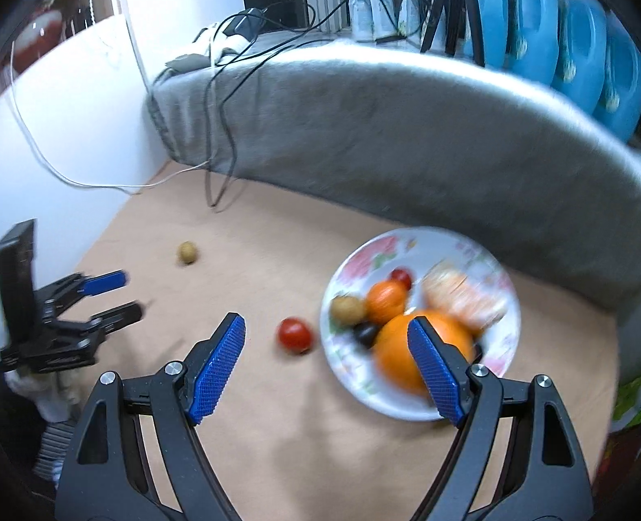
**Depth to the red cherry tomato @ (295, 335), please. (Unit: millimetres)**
203 mm

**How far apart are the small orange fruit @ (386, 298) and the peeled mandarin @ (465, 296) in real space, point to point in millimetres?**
65 mm

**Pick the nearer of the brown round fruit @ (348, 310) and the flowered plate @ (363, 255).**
the brown round fruit

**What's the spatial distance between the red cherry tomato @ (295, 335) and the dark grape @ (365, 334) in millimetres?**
58 mm

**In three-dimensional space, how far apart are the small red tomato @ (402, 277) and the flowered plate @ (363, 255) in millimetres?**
42 mm

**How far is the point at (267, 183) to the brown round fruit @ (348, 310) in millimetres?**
250 mm

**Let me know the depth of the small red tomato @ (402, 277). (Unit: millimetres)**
223 mm

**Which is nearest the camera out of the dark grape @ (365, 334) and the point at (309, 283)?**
the dark grape @ (365, 334)

